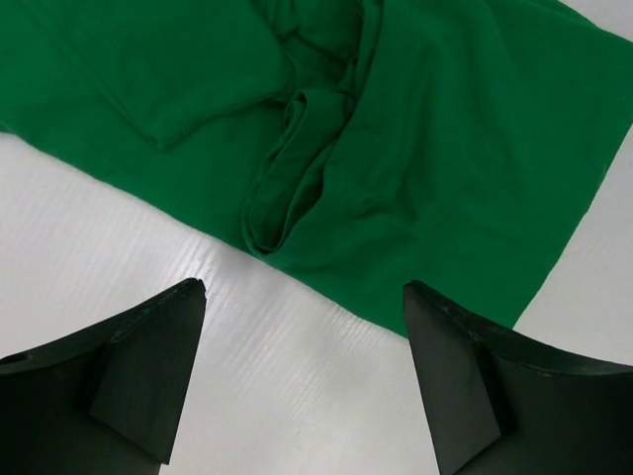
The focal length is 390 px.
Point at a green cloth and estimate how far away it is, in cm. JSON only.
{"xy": [372, 145], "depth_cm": 19.1}
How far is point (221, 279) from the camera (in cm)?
22.9
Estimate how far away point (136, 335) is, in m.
0.096
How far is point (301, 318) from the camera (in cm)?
23.9
